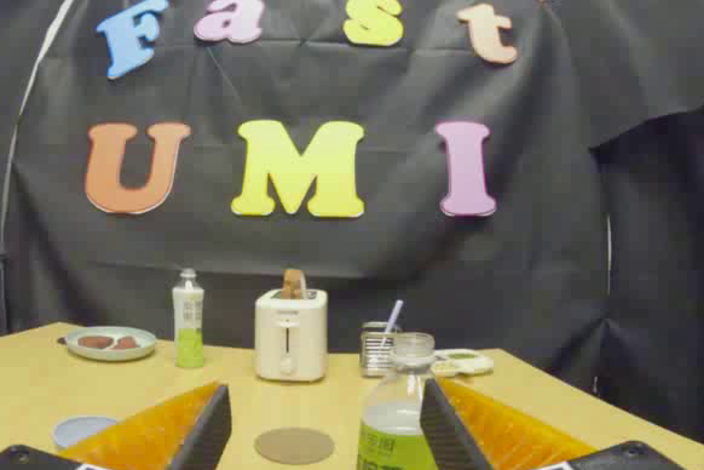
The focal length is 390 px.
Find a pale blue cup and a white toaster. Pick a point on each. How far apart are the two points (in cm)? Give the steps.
Pale blue cup: pixel (82, 428), depth ≈ 24.0 cm
White toaster: pixel (290, 338), depth ≈ 64.0 cm
Difference across the image ≈ 14.7 cm
Depth difference = 64.0 - 24.0 = 40.0 cm
Total distance = sqrt(difference across the image^2 + depth difference^2) = sqrt(14.7^2 + 40.0^2) = 42.6 cm
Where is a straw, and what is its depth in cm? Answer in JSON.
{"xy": [394, 315], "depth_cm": 74.3}
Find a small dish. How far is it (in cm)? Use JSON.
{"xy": [463, 361], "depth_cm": 69.3}
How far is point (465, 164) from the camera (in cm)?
97.3
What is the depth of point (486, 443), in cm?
9.1
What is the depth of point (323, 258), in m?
0.967
